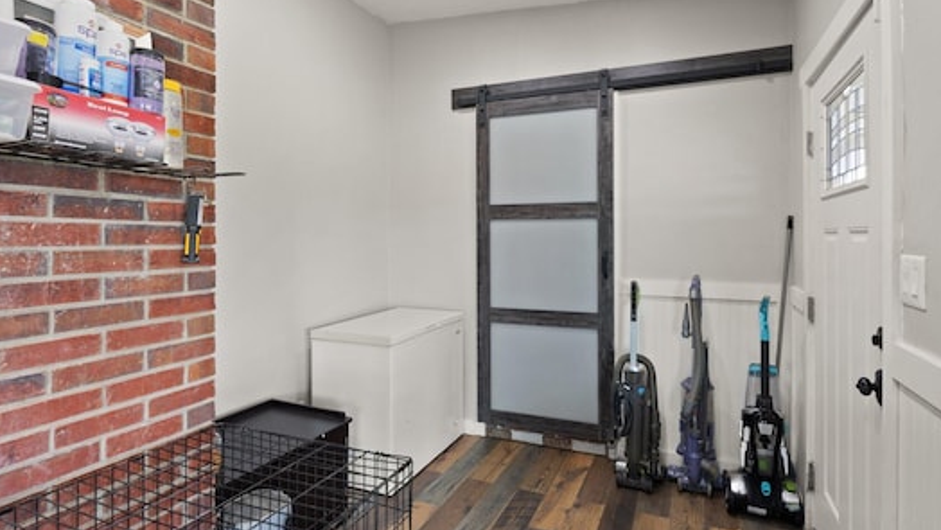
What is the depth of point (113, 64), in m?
1.262
